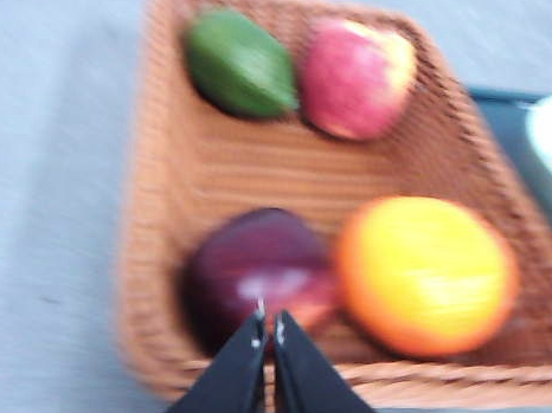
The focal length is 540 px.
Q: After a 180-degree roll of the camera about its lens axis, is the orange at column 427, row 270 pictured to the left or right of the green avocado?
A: left
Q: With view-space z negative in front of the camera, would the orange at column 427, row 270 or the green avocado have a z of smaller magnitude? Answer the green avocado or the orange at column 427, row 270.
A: the orange
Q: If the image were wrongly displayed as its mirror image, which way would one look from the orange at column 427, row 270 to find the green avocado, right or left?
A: right
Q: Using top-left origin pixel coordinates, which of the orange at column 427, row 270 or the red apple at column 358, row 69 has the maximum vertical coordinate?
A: the orange
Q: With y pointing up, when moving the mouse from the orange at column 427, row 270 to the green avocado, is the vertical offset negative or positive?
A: positive
